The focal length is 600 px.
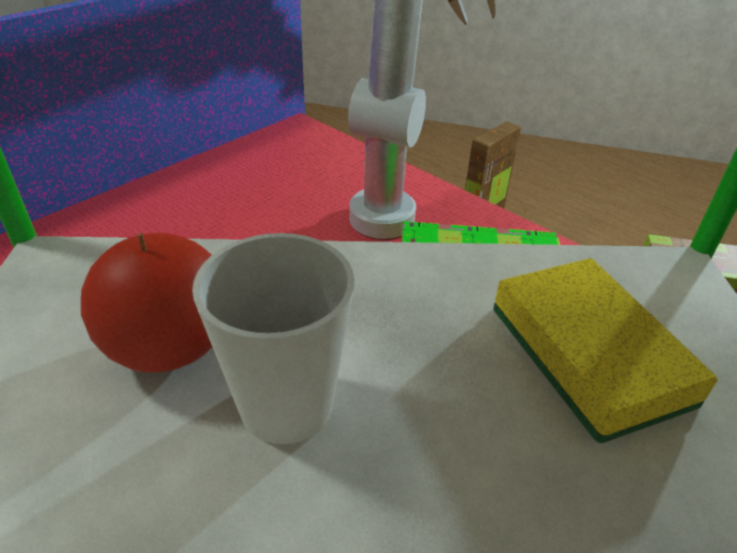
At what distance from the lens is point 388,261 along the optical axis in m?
0.418

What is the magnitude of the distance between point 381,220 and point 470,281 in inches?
19.83

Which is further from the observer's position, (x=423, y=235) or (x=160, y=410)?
(x=423, y=235)

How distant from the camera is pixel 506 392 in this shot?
0.332 meters

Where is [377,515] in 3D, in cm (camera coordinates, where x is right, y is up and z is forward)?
(0.4, -11.0, 27.5)

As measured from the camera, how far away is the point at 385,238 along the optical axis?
914 mm

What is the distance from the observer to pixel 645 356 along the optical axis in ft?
1.054

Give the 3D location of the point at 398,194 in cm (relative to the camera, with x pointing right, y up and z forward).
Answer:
(4.5, 12.3, 90.0)

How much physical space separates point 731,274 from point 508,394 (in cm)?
44.3

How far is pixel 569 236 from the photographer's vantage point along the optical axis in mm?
2466

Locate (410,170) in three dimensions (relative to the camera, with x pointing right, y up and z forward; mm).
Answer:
(76, 191, 1079)

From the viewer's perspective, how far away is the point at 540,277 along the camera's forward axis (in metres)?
0.369

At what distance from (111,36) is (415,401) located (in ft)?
2.674

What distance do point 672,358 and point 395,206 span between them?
0.622 meters

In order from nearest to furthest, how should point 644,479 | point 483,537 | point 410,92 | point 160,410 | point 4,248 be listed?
1. point 483,537
2. point 644,479
3. point 160,410
4. point 410,92
5. point 4,248

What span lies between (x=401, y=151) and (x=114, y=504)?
2.179 feet

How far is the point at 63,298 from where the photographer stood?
0.380 m

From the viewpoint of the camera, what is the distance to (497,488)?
0.942 ft

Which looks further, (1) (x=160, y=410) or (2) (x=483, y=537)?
(1) (x=160, y=410)

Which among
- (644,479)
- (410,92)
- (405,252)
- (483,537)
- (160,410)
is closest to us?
(483,537)

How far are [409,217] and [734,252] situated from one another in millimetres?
430

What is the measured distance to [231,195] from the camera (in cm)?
100.0

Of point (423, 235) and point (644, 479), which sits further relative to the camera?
point (423, 235)
